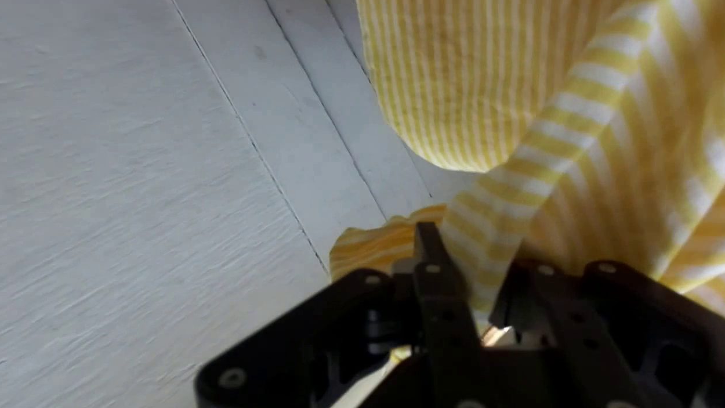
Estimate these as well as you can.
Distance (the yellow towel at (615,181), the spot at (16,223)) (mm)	441
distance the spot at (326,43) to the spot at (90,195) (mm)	335
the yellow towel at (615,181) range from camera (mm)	131
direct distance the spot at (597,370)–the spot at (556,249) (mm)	59
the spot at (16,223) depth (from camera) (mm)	364
